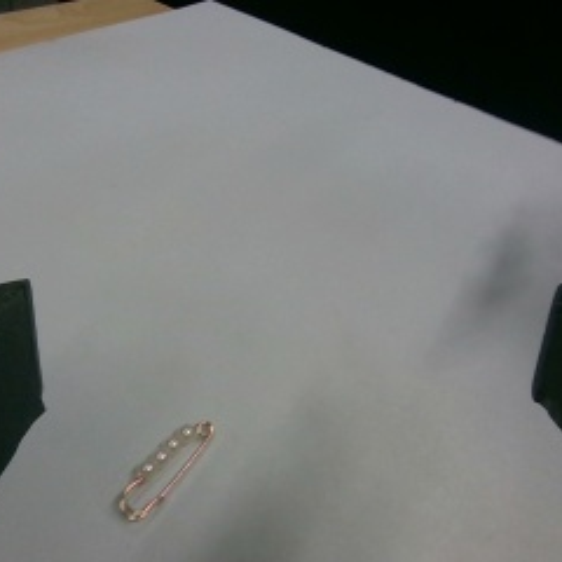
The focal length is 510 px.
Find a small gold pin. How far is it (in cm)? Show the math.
Pixel: (193, 434)
Edges: (124, 512), (212, 424)
Apparent size = √((212 - 124)² + (512 - 424)²) = 124 px
Actual size ≈ 3.8 cm
Depth = focal length · actual size / apparent size = 510 · 3.8 / 124 = 15.6 cm
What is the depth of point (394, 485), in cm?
16.3
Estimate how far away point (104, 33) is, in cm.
38.6
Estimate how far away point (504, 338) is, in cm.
22.6
